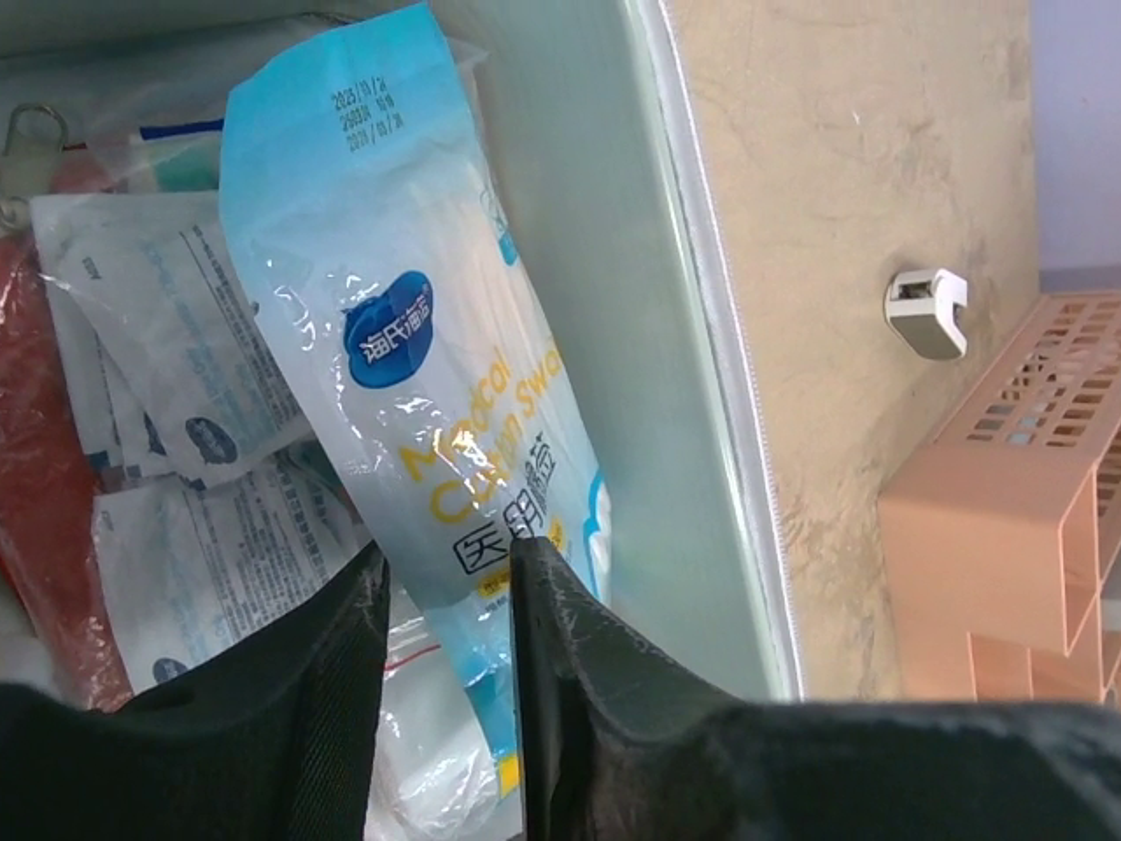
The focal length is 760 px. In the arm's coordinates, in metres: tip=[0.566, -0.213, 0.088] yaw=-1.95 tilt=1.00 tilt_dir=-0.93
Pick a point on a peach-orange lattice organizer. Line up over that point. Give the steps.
Peach-orange lattice organizer: at (1088, 430)
Where the gripper would land: (464, 554)
Error right in the picture: about 0.441 m
Error up in the picture: about 0.017 m
Picture right, in the arm's axes = (cos(yaw), sin(yaw)) = (cos(-1.95), sin(-1.95)) = (-0.370, -0.929)
Picture up, in the arm's axes = (-sin(yaw), cos(yaw)) = (0.929, -0.370)
Move = error right * picture right + error up * picture up = 0.441 * (-0.370, -0.929) + 0.017 * (0.929, -0.370) = (-0.147, -0.416) m
Target = tip + move = (0.566, -0.213) + (-0.147, -0.416) = (0.419, -0.629) m
Length of the move = sqrt((-0.147)^2 + (-0.416)^2) = 0.441 m
Already lined up (within 0.02 m)? 0.441 >= 0.02, so no
